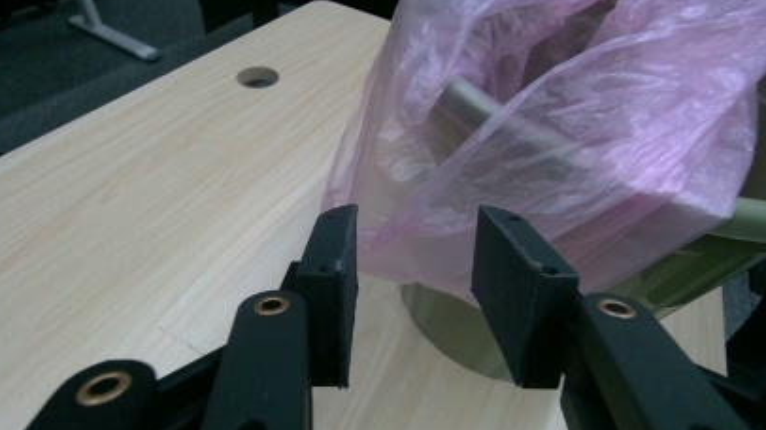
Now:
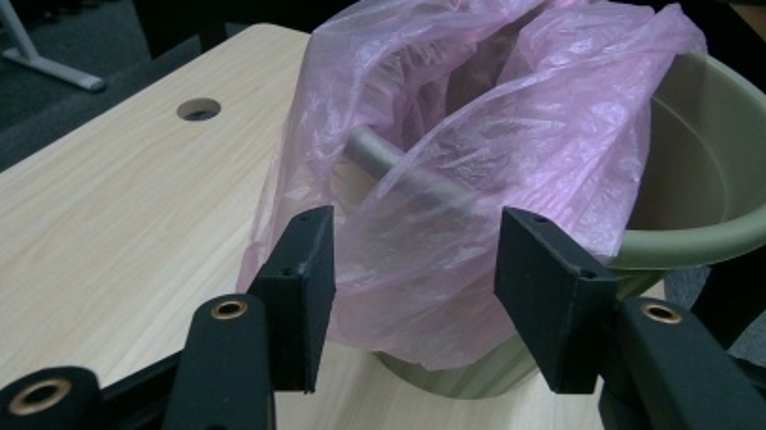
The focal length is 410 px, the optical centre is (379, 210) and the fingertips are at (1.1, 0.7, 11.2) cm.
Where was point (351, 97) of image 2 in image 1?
[456, 44]
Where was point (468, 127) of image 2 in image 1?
[578, 77]
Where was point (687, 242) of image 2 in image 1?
out of view
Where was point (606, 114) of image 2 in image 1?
[723, 79]
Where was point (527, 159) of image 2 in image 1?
[639, 112]
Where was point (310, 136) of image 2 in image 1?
[409, 81]
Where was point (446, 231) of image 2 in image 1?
[545, 178]
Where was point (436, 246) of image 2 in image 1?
[534, 193]
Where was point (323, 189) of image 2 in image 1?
[417, 133]
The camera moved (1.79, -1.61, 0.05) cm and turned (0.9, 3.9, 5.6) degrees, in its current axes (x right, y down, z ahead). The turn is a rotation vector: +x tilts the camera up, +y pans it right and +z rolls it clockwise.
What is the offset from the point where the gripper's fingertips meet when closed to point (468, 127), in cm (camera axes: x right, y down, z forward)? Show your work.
In image 1: (578, 77)
Lens distortion: small
With the camera's turn undone = (578, 77) rotated by (-0.9, -3.9, -5.6) degrees = (531, 71)
Parallax in x = 531 − 468 = 63 px
Pixels from centre = 531 − 379 = 152 px
Depth = (focal length × move right − pixels from centre × move ahead) / parallax = (410 × 1.79 − 152 × 0.05) / 63 = (733.9 − 7.6) / 63 = 726.3 / 63 = 11.5 cm
Right of the camera = (x − centre x) × depth / focal length = (468 − 379) × 11.5 / 410 = 2.5 cm
Down from the camera = (y − centre y) × depth / focal length = (127 − 210) × 11.5 / 410 = -2.3 cm
Offset = (right, down, depth) − fingertips = (2.5, -2.3, 11.5) − (1.1, 0.7, 11.2) = (1.4, -3.0, 0.3) cm
Would closing now pinch that exact spot? no
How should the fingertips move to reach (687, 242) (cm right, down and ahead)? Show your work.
In image 1: out of view, so can't triangulate
Depth by eye ≈ 12.2 cm
Right of the camera = (x − centre x) × depth / focal length = (687 − 379) × 12.2 / 410 = 9.2 cm
Down from the camera = (y − centre y) × depth / focal length = (242 − 210) × 12.2 / 410 = 1.0 cm
Offset = (right, down, depth) − fingertips = (9.2, 1.0, 12.2) − (1.1, 0.7, 11.2) = (8.1, 0.3, 1.0) cm
Would closing now pinch that exact spot? no
